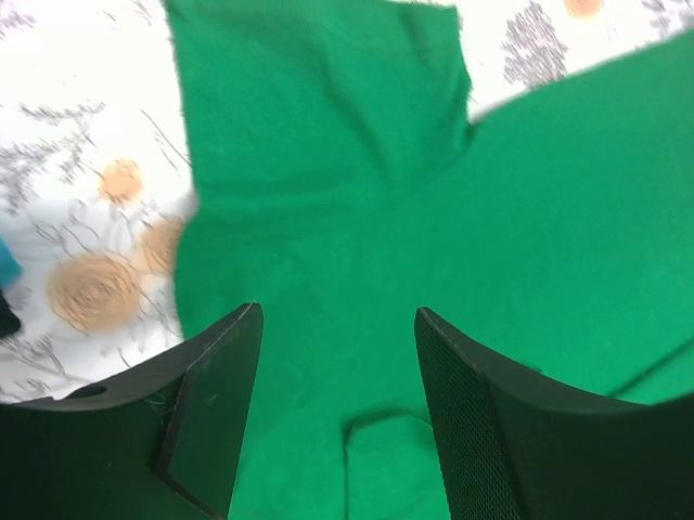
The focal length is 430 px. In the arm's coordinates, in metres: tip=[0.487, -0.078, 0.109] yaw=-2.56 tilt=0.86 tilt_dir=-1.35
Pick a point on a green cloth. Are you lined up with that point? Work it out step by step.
Green cloth: pixel (358, 208)
Where the gripper would land, going straight down: (273, 282)
Error right in the image ≈ 0.049 m
Error up in the image ≈ 0.041 m
Image right, in the arm's axes = (cos(yaw), sin(yaw)) = (cos(-2.56), sin(-2.56)) = (-0.836, -0.549)
Image up, in the arm's axes = (-sin(yaw), cos(yaw)) = (0.549, -0.836)
Move = error right * image right + error up * image up = 0.049 * (-0.836, -0.549) + 0.041 * (0.549, -0.836) = (-0.018, -0.061) m
Target = tip + move = (0.487, -0.078) + (-0.018, -0.061) = (0.469, -0.139) m
Length of the move = sqrt((-0.018)^2 + (-0.061)^2) = 0.064 m
Lined up (within 0.02 m)? 0.064 >= 0.02, so no
